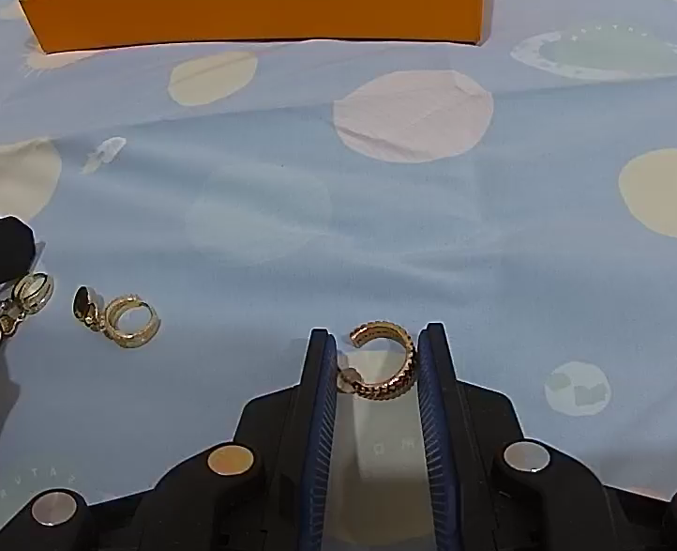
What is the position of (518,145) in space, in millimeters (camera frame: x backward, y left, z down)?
(-161, -52, -37)

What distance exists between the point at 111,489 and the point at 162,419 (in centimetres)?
2.2

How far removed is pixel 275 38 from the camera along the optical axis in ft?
0.693

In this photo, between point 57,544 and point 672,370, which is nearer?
point 57,544

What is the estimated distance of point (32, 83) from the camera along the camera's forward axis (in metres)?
0.232

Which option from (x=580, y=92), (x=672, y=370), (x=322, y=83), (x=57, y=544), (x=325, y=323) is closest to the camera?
(x=57, y=544)

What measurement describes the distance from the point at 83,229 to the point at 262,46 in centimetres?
9.7

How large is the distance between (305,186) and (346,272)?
33 mm

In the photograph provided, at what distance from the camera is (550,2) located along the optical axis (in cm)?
20.0

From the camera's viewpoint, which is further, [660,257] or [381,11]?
[381,11]

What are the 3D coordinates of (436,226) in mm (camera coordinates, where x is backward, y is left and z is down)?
(-150, -25, -13)

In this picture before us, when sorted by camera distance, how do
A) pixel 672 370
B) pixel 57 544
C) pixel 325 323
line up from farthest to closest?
pixel 325 323 > pixel 672 370 > pixel 57 544

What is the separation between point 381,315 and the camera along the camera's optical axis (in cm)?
13.8

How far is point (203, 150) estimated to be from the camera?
0.181 meters

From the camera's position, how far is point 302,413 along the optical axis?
9.3 cm

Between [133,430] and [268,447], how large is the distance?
2.38 inches

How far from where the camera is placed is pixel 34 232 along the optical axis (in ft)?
0.578

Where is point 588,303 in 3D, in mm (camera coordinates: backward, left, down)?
(-129, -59, 8)

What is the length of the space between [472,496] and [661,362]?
2.78 inches

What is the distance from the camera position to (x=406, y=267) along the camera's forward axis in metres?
0.144

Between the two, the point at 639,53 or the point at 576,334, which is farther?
the point at 639,53

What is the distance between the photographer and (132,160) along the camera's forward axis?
0.603 ft

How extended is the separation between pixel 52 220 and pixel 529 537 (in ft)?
0.558
